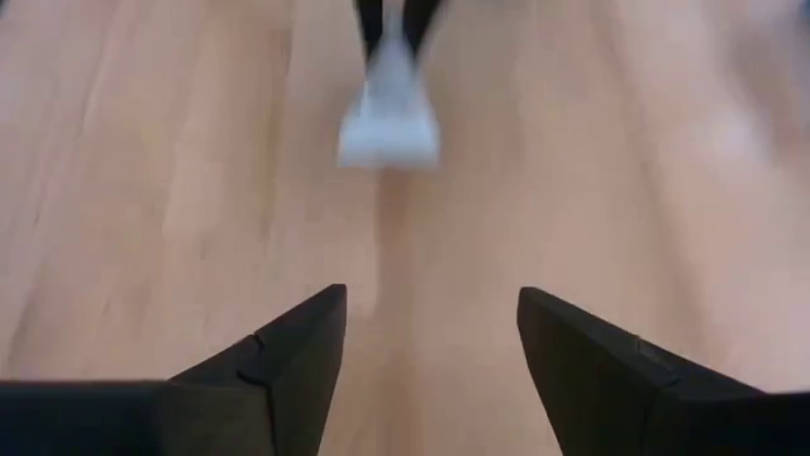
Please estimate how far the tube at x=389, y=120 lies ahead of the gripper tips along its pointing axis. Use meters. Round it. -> Approximately 0.06 m
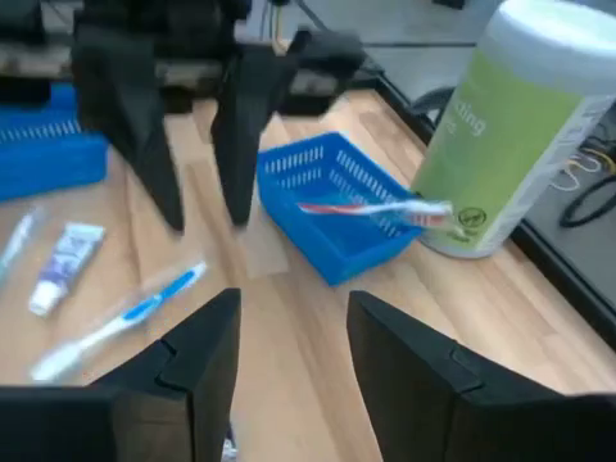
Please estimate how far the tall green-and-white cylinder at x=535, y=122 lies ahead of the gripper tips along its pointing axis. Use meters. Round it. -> Approximately 0.22 m
